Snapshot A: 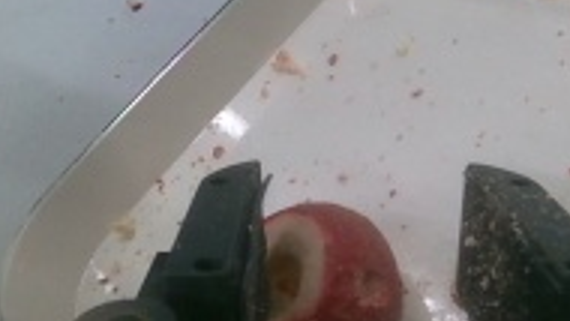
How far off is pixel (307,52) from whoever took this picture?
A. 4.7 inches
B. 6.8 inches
B
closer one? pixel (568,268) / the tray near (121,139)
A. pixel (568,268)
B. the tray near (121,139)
A
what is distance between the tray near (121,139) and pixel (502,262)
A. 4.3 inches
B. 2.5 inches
A
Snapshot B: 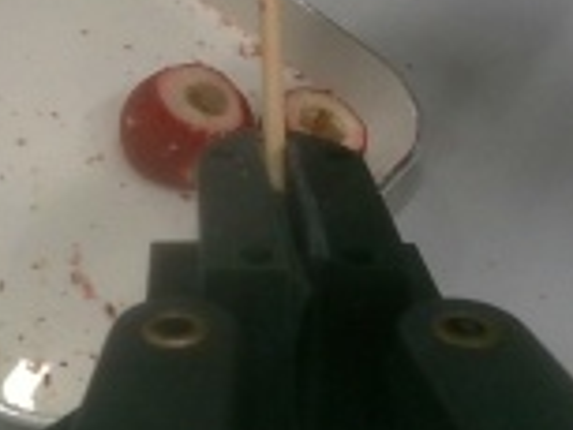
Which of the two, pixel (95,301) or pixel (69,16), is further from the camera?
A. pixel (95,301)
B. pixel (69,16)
B
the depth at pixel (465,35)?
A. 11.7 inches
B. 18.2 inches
A
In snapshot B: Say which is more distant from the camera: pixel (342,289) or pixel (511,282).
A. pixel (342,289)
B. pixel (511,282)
B
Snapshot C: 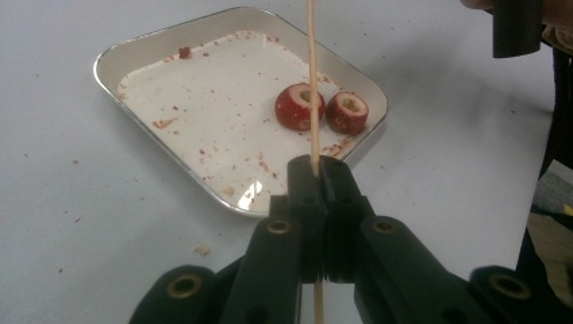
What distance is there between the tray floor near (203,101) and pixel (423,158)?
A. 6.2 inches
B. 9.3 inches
A
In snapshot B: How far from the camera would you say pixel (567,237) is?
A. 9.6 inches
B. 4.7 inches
A
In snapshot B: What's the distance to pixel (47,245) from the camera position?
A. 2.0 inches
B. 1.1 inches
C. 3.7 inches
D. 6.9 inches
D
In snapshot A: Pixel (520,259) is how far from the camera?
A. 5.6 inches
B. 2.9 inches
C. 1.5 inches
B
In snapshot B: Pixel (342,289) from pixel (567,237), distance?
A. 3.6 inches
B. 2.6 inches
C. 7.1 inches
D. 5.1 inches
C
